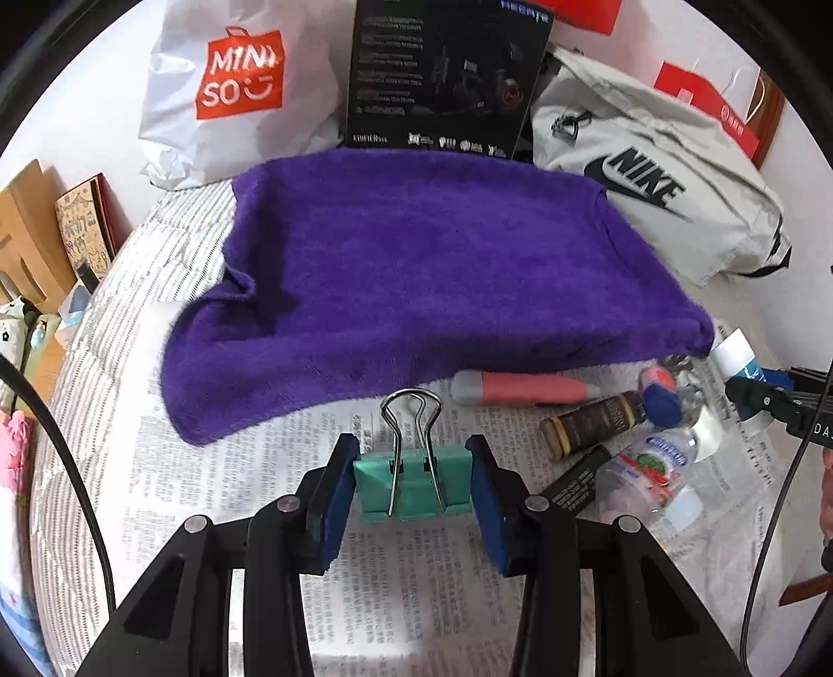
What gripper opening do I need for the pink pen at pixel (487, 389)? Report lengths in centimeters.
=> 1.7 cm.
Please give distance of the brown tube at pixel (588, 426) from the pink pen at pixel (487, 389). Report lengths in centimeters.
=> 6.1 cm.
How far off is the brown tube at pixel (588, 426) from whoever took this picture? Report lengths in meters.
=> 0.150 m.
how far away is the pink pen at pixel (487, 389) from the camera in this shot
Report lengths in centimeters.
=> 15.6 cm.
